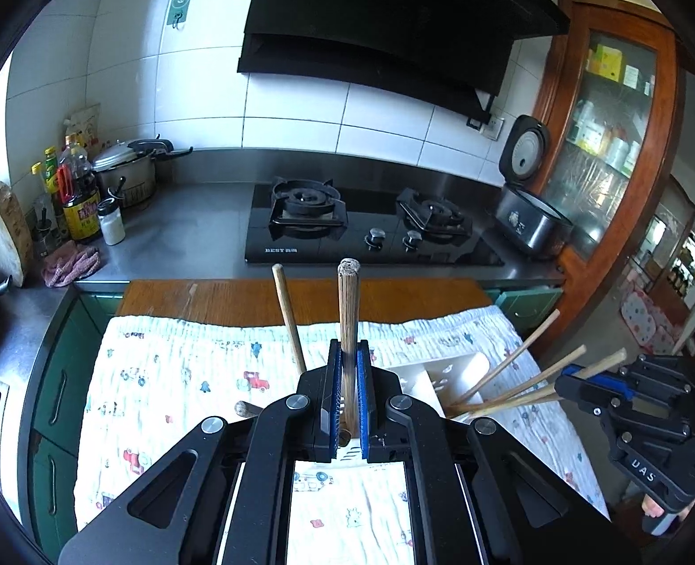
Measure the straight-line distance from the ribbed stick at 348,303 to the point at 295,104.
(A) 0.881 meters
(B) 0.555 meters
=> A
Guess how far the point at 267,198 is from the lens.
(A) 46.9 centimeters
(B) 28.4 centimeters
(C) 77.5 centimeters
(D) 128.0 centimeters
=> C
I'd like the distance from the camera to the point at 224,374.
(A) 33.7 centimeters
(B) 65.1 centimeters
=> A
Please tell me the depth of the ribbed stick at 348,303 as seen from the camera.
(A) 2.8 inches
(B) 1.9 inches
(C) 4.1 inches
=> C
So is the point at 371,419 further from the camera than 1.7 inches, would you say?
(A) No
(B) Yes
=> B
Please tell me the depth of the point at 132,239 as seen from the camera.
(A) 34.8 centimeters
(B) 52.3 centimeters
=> B
